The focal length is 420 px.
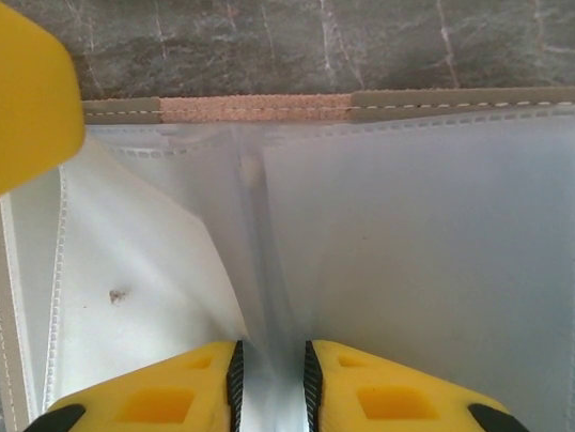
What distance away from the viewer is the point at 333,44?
3.16 inches

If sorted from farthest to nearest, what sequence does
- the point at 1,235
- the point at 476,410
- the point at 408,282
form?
1. the point at 1,235
2. the point at 408,282
3. the point at 476,410

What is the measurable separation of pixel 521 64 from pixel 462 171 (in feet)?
0.067

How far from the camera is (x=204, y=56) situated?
89 mm

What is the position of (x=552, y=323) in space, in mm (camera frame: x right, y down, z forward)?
(48, 20, 78)

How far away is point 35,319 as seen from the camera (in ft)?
0.398

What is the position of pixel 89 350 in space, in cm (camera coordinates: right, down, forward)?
(-5.2, 3.5, 10.9)

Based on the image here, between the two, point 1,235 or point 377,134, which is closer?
point 377,134

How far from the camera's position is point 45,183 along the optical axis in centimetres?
10.7

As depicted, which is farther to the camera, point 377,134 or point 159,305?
point 159,305

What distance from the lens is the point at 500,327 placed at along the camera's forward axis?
8.0cm

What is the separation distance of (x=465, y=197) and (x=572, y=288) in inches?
0.96

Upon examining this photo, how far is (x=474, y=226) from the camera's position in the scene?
0.078 metres

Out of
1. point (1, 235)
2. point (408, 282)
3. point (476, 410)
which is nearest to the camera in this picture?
point (476, 410)

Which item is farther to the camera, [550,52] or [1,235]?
[1,235]

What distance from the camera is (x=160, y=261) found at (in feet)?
0.321

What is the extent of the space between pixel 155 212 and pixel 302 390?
0.173 feet

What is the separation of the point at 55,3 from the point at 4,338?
10.2 cm

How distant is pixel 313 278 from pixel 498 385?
41 millimetres

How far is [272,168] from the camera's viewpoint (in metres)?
0.086

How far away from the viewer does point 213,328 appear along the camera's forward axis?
0.317 ft

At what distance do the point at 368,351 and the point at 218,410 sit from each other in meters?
0.037

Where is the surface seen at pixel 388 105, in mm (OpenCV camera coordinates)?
(19, -21, 80)
